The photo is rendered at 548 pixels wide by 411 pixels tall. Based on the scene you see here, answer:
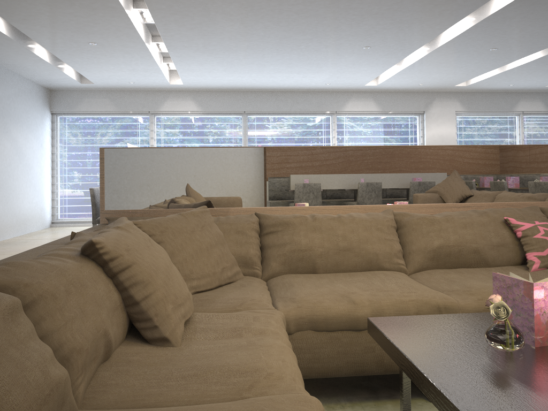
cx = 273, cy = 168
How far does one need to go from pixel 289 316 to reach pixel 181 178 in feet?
3.54

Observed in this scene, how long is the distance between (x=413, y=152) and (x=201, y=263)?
53.5 inches

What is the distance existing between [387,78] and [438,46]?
1947 millimetres

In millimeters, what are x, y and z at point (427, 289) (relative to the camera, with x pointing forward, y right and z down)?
(1851, 600, 473)

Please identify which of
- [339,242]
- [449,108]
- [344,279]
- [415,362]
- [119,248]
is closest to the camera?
[415,362]

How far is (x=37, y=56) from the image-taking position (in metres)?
6.30

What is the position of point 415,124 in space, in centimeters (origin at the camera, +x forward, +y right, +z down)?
(948, 283, -87)

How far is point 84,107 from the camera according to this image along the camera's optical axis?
8.69m

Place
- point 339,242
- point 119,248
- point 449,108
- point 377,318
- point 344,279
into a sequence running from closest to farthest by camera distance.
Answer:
1. point 119,248
2. point 377,318
3. point 344,279
4. point 339,242
5. point 449,108

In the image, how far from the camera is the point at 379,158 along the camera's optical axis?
257 centimetres

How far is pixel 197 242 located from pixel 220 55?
4.86 metres

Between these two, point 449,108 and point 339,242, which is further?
point 449,108

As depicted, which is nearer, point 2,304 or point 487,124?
point 2,304

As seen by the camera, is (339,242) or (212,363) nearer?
(212,363)

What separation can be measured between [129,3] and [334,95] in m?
5.06

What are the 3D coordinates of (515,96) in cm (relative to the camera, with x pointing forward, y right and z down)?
(952, 486, -145)

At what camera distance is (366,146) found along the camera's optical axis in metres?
2.57

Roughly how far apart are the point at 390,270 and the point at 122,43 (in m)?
4.71

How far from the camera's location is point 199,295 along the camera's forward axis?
179 cm

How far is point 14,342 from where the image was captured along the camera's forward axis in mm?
737

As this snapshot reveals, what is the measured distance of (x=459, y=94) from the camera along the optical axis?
9410 millimetres

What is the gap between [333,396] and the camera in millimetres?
1808

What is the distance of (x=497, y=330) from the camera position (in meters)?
1.16
